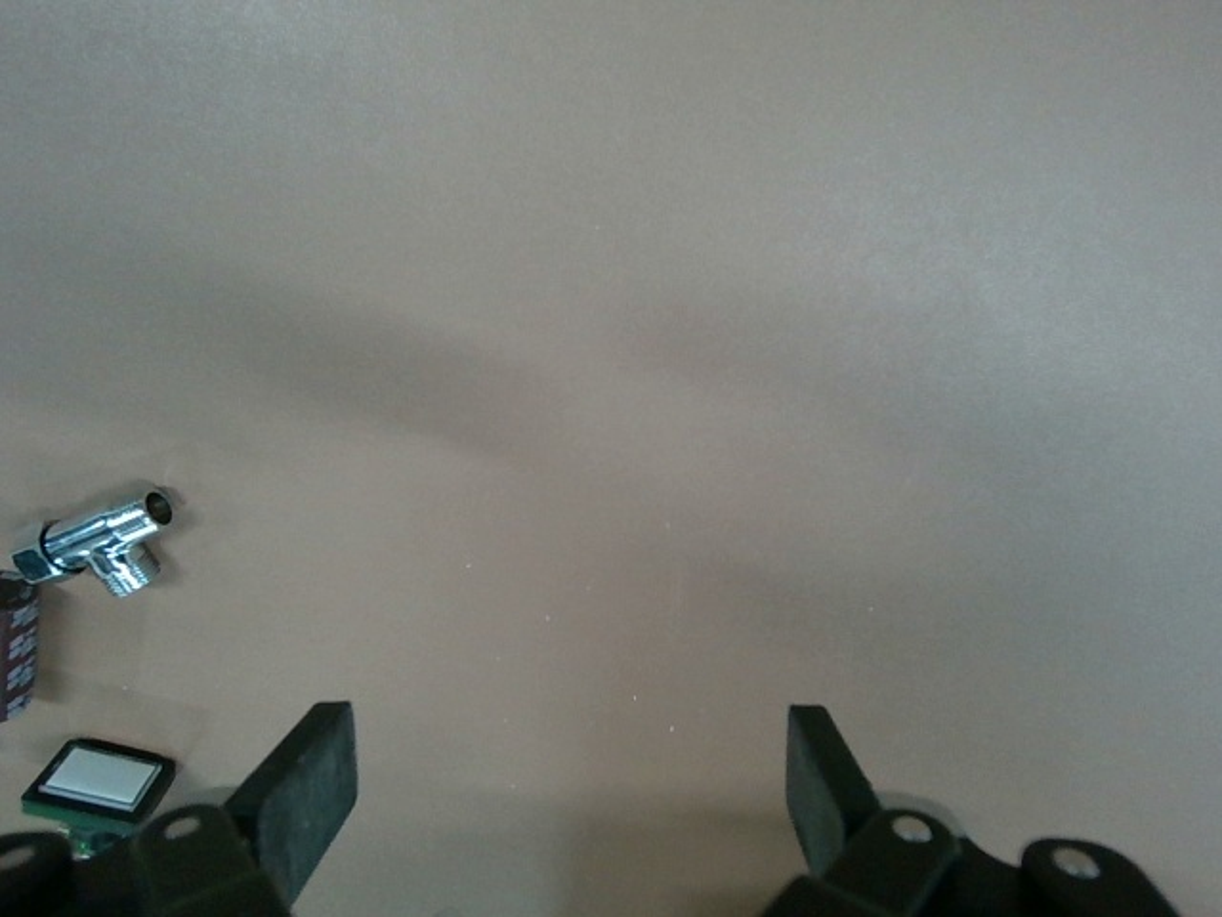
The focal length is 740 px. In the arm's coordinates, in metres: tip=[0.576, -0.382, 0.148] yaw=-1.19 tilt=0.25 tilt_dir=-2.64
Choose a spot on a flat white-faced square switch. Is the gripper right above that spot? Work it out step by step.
Flat white-faced square switch: at (96, 780)
Going straight down, the gripper lands at: (579, 494)
Gap right in the picture ~ -0.225 m
Gap up in the picture ~ -0.127 m
Picture right, in the arm's axes = (cos(yaw), sin(yaw)) = (cos(-1.19), sin(-1.19)) = (0.372, -0.928)
Picture up, in the arm's axes = (-sin(yaw), cos(yaw)) = (0.928, 0.372)
Move = gap right * picture right + gap up * picture up = -0.225 * (0.372, -0.928) + (-0.127) * (0.928, 0.372) = (-0.202, 0.162) m
New position = tip + move = (0.576, -0.382) + (-0.202, 0.162) = (0.374, -0.220) m
Distance to move = sqrt((-0.202)**2 + 0.162**2) = 0.259 m
Lined up (within 0.02 m)? 0.259 >= 0.02, so no
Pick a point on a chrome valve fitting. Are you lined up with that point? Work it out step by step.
Chrome valve fitting: at (105, 543)
Going straight down, the gripper lands at: (579, 494)
Gap right in the picture ~ -0.191 m
Gap up in the picture ~ -0.009 m
Picture right, in the arm's axes = (cos(yaw), sin(yaw)) = (cos(-1.19), sin(-1.19)) = (0.372, -0.928)
Picture up, in the arm's axes = (-sin(yaw), cos(yaw)) = (0.928, 0.372)
Move = gap right * picture right + gap up * picture up = -0.191 * (0.372, -0.928) + (-0.009) * (0.928, 0.372) = (-0.079, 0.174) m
New position = tip + move = (0.576, -0.382) + (-0.079, 0.174) = (0.497, -0.208) m
Distance to move = sqrt((-0.079)**2 + 0.174**2) = 0.191 m
Lined up (within 0.02 m)? 0.191 >= 0.02, so no
